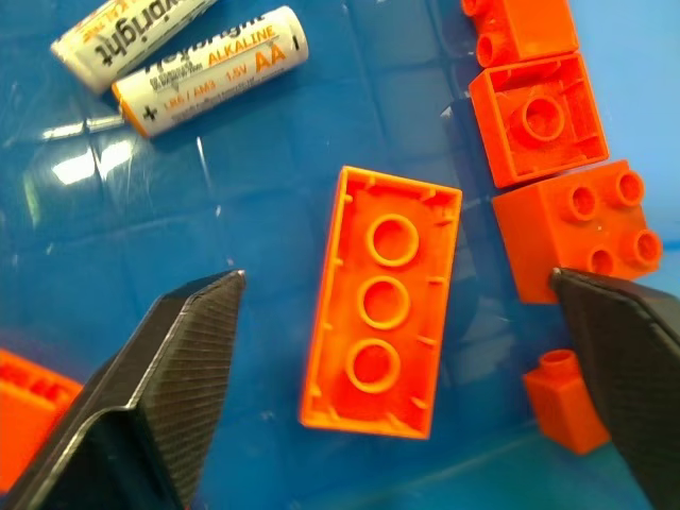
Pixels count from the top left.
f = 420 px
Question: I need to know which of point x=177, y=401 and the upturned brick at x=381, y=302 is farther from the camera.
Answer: the upturned brick at x=381, y=302

